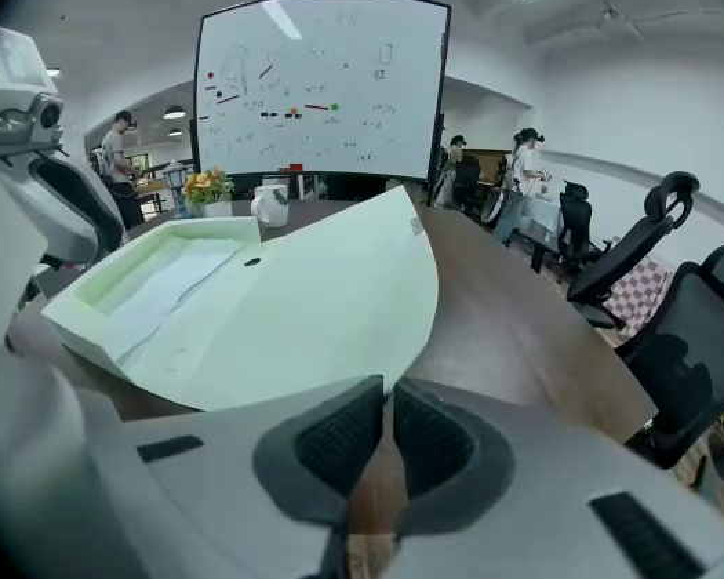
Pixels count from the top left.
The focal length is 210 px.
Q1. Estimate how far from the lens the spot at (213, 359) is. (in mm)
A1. 173 millimetres

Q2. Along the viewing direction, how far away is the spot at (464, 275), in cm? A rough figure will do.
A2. 32 centimetres

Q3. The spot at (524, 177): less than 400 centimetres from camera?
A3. yes

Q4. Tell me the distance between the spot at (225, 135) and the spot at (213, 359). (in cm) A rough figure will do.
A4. 113 centimetres

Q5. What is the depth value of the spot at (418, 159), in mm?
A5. 836 millimetres

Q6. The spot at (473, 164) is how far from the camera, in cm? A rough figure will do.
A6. 301 centimetres

